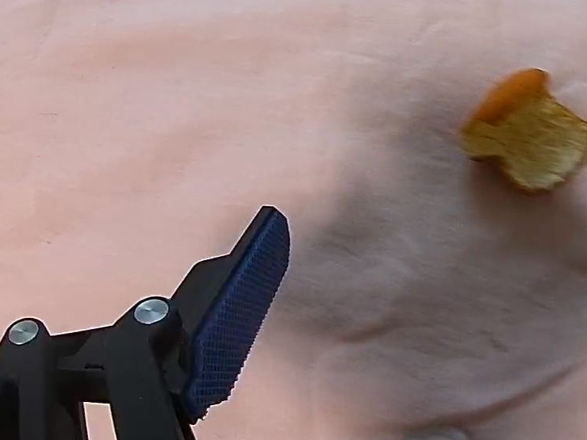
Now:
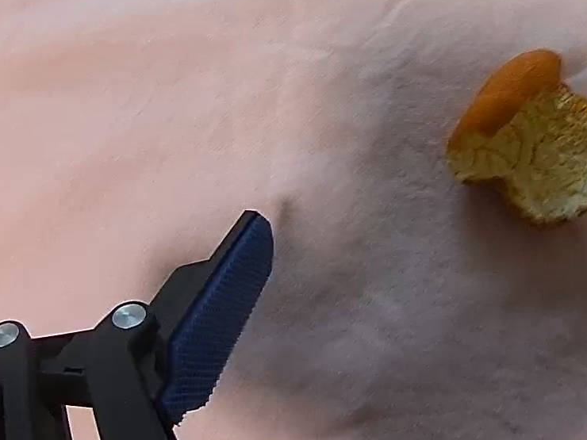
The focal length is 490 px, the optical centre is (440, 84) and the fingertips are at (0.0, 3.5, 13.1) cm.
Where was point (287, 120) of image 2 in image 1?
[343, 107]
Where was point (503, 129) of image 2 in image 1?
[502, 124]
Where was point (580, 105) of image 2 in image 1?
[560, 111]
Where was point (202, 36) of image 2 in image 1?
[275, 40]
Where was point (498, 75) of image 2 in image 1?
[500, 85]
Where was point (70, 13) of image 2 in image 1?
[159, 11]
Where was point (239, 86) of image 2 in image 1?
[305, 80]
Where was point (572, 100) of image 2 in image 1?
[554, 107]
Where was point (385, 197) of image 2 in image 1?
[413, 167]
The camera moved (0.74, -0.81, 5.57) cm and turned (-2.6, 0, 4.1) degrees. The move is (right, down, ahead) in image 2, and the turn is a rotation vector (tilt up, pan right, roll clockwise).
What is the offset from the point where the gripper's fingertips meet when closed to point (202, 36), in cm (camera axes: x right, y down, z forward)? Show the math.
Same point in image 1: (275, 40)
Lens distortion: too large to triangulate
Depth by eye ≈ 15.3 cm
Right of the camera ≈ -8.1 cm
Down from the camera ≈ -1.6 cm
From the fingertips = (right, down, depth) − fingertips = (-8.1, -1.6, 15.3) − (0.0, 3.5, 13.1) = (-8.1, -5.1, 2.2) cm
If I closed now, would that point be between the fingertips? no
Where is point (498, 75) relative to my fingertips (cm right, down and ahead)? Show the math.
Same point in image 1: (500, 85)
Lens distortion: small
Corrected for the turn = (500, 85) rotated by (2.6, 0, -4.1) degrees = (499, 58)
Disparity in y = 58 − 75 = -17 px
Pixels from centre = 58 − 84 = -26 px
Depth = (focal length × move down − pixels from centre × move ahead) ÷ disparity = (490 × (-0.81) − (-26) × 5.57) ÷ (-17) = (-396.9 − (-144.82)) ÷ (-17) = -252.08 ÷ (-17) = 14.8 cm
Right of the camera = (x − centre x) × depth ÷ focal length = (498 − 440) × 14.8 ÷ 490 = 1.8 cm
Down from the camera = (y − centre y) × depth ÷ focal length = (75 − 84) × 14.8 ÷ 490 = -0.3 cm
From the fingertips = (right, down, depth) − fingertips = (1.8, -0.3, 14.8) − (0.0, 3.5, 13.1) = (1.8, -3.8, 1.7) cm
If I closed now, would that point be between the fingertips? no
